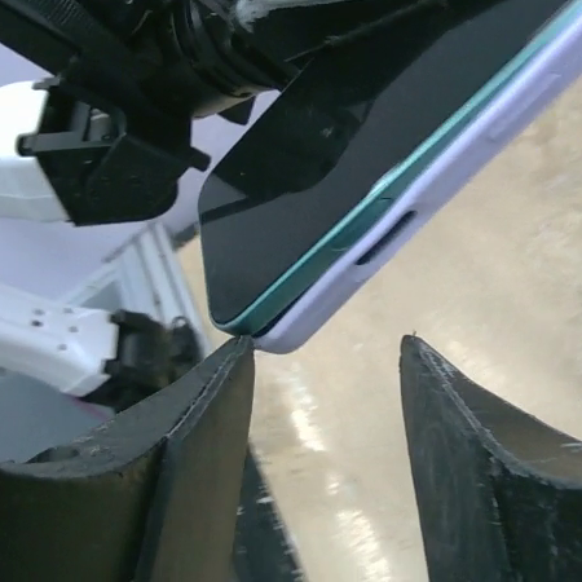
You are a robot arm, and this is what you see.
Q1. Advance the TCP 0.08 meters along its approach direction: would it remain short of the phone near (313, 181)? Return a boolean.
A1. False

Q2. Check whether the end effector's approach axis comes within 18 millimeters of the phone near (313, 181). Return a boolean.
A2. False

